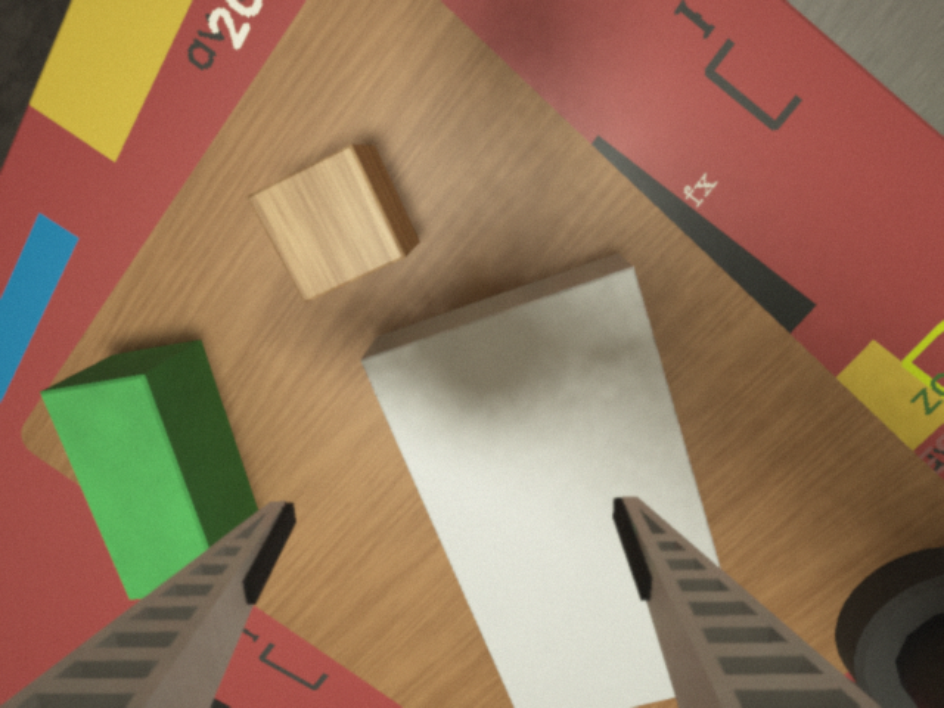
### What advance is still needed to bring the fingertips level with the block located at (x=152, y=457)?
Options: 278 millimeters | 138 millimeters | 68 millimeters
68 millimeters

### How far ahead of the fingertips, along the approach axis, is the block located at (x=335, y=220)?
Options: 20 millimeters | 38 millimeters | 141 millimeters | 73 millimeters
73 millimeters

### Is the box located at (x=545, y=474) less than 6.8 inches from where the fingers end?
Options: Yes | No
Yes

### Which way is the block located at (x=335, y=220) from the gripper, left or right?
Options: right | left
left

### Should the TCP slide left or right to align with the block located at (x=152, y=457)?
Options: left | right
left

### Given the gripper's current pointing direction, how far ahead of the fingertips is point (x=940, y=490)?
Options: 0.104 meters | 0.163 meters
0.104 meters

